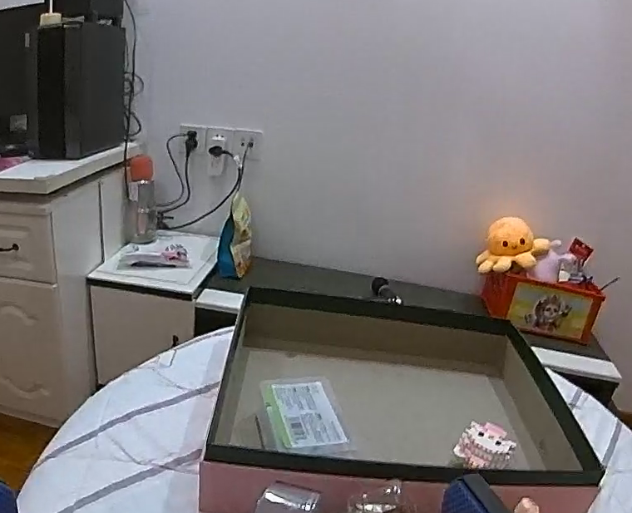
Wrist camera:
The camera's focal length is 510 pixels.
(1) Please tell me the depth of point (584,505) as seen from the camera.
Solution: 30.6 cm.
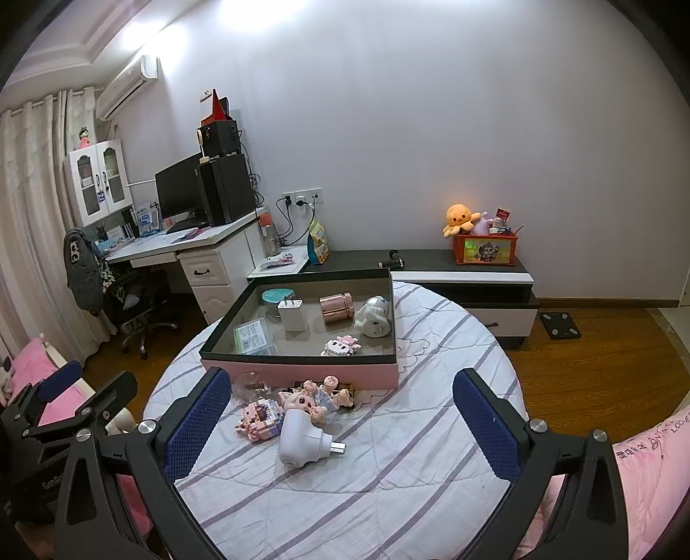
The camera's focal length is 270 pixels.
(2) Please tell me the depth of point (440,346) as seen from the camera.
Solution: 37.0 cm.
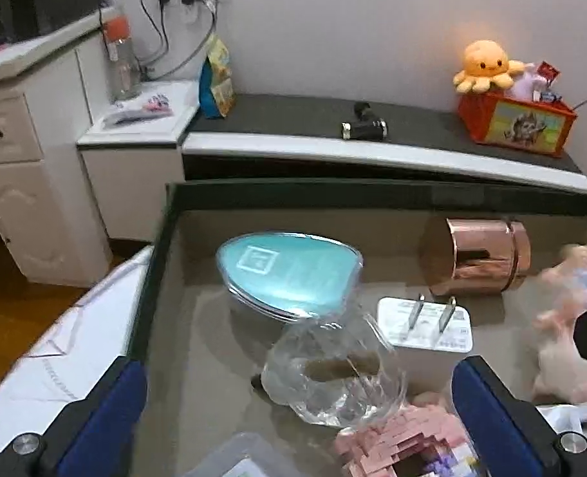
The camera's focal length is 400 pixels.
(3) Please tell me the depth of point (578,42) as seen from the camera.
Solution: 96.0 cm.
